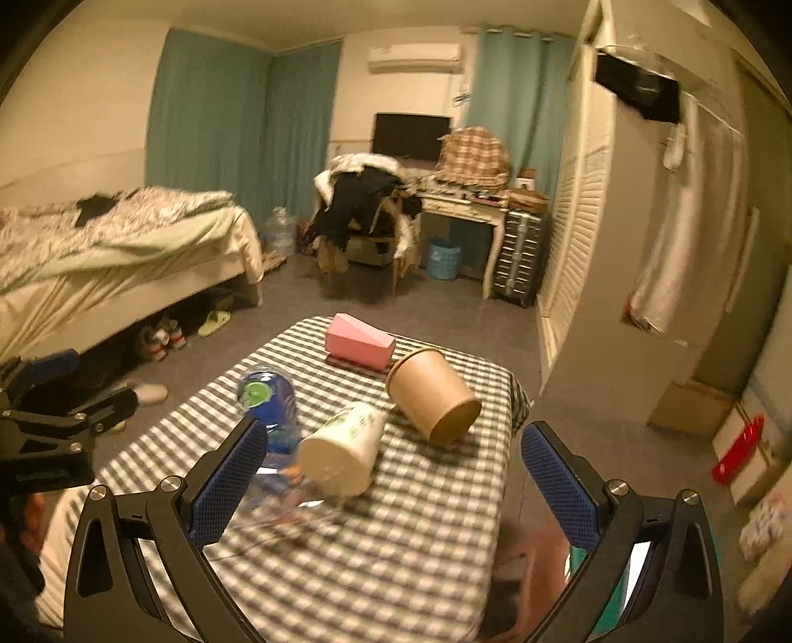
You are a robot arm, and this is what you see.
[request] If the blue-labelled plastic bottle near <272, 405> were pushed directly away from the centre of the photo, which way would it move in the image, left or right?
[reply] Left.
[request] In the camera's image, would moving the blue-labelled plastic bottle near <272, 405> straight to the right head it toward the brown paper cup?
[reply] Yes.
